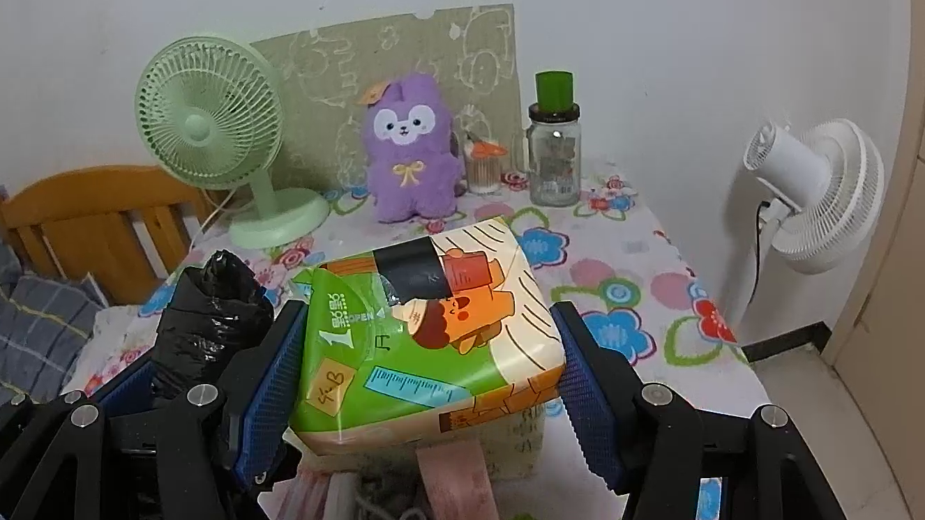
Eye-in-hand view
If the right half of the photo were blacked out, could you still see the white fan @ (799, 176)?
No
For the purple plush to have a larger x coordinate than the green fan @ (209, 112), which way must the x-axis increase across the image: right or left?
Right
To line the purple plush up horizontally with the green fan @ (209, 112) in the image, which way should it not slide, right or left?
Right
